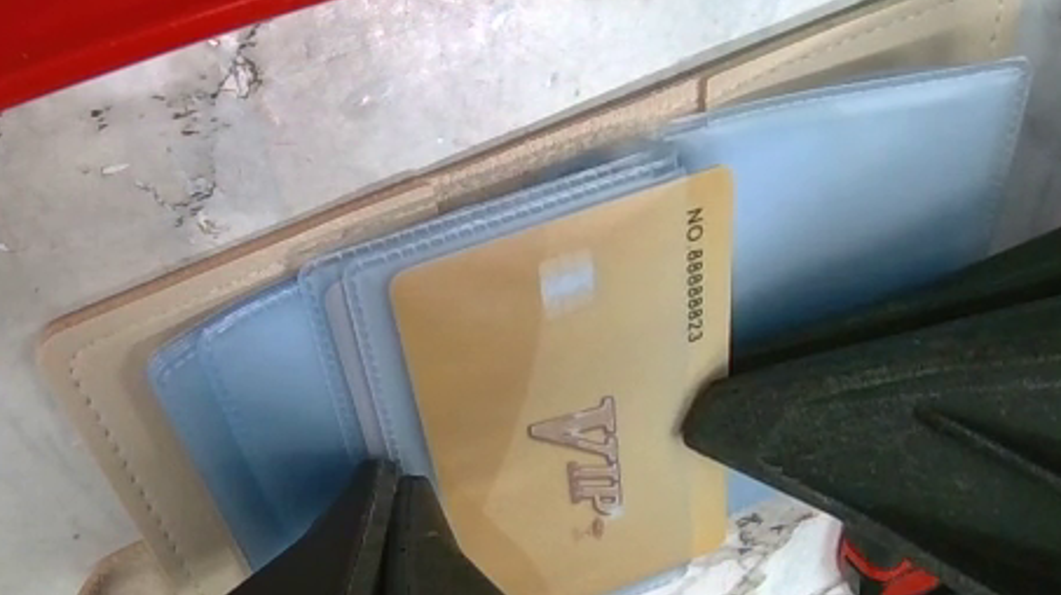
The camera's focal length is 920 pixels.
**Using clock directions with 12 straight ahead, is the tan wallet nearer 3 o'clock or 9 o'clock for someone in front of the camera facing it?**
9 o'clock.

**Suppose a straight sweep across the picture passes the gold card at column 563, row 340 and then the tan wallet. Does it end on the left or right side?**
Right.

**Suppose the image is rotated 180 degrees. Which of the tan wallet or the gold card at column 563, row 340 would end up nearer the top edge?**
The gold card.

